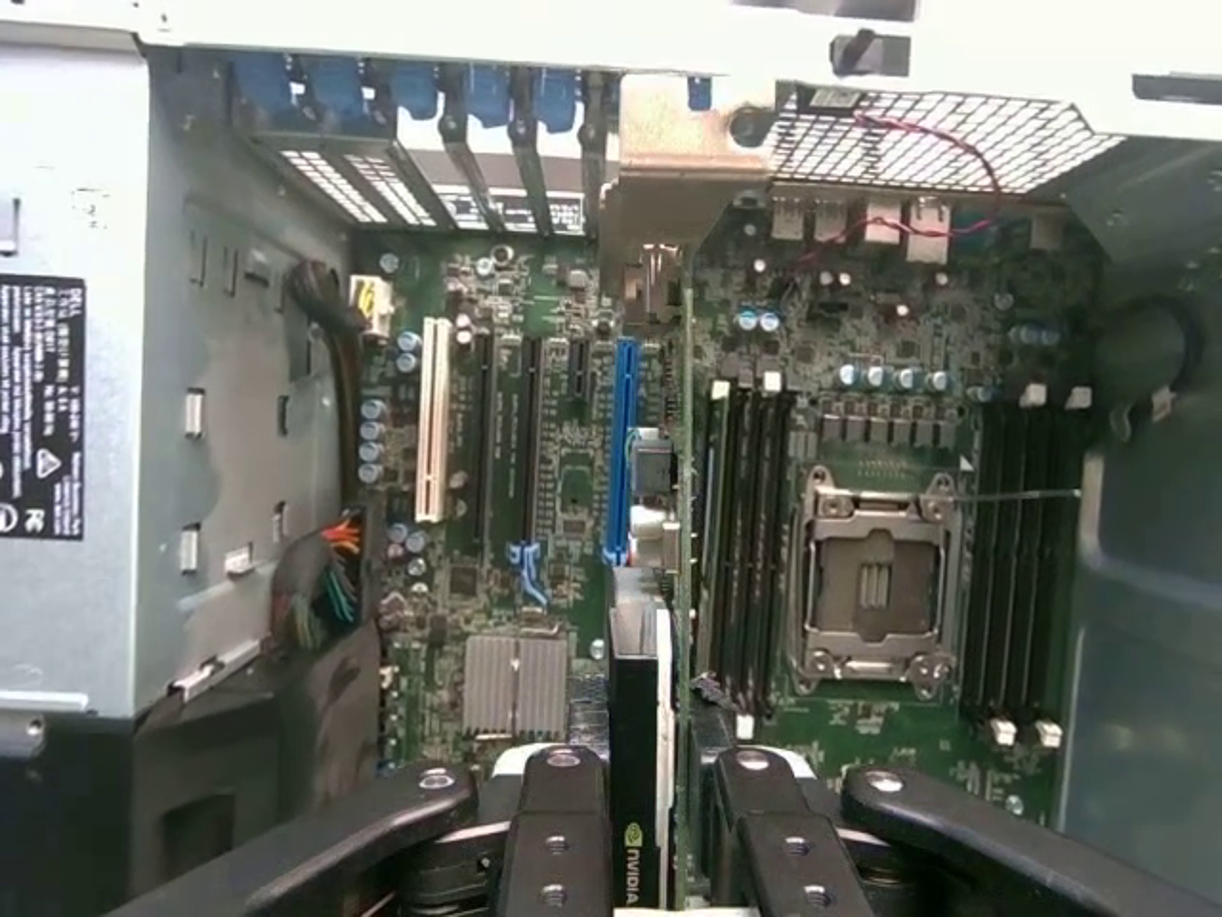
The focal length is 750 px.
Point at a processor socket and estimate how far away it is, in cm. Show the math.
Location: (875, 554)
Edge pixels: (868, 680), (878, 493)
Size in pixels = sqrt((878 - 868)^2 + (680 - 493)^2) = 187 px
Actual size: about 8.4 cm
Depth = focal length * actual size / size in pixels = 750 * 8.4 / 187 = 33.7 cm
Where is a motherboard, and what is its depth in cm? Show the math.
Location: (888, 400)
Edge pixels: (364, 482), (1071, 519)
Size in pixels = sqrt((1071 - 364)^2 + (519 - 482)^2) = 708 px
Actual size: about 31.4 cm
Depth = focal length * actual size / size in pixels = 750 * 31.4 / 708 = 33.3 cm
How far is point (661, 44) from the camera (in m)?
0.176
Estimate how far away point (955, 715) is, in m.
0.340
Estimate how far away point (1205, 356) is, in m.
0.271
